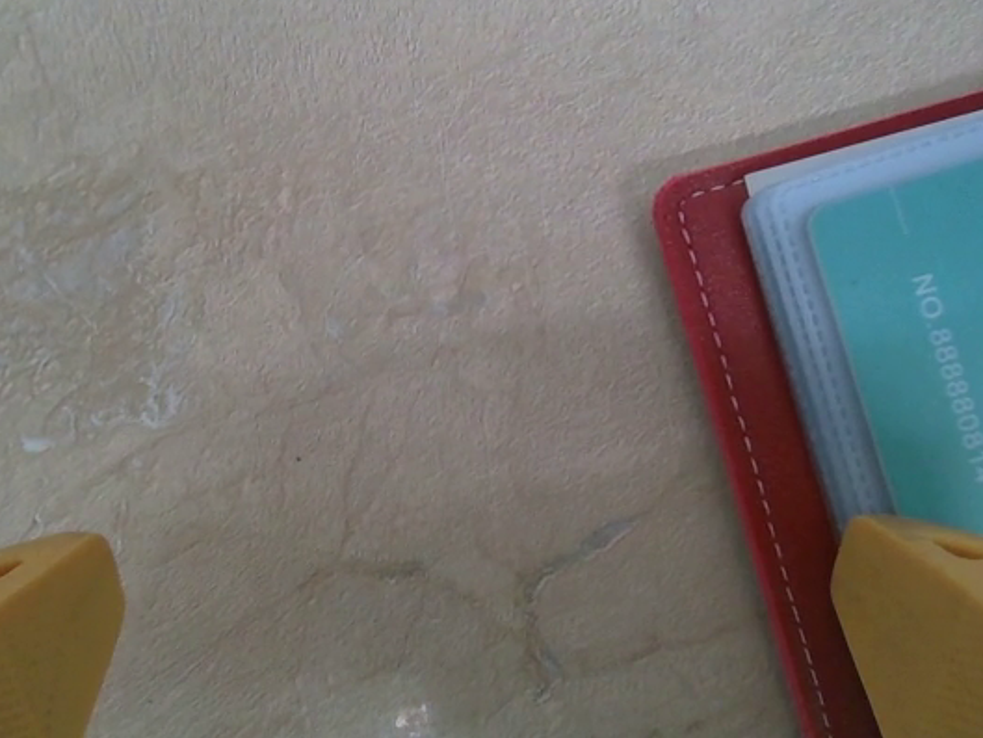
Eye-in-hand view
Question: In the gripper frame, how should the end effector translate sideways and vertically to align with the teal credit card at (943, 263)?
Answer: The gripper should go 6.1 centimeters right and 3.5 centimeters up.

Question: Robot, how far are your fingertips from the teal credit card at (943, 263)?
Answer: 7.2 centimeters away.

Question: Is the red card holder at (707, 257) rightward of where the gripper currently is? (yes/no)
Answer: Yes.

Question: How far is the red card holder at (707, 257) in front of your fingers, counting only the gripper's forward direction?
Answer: I'd say 2.8 centimeters.

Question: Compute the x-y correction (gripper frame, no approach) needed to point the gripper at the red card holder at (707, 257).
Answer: To center the red card holder at (707, 257) on the tool axis, the gripper moves 3.4 centimeters right and 3.0 centimeters up.

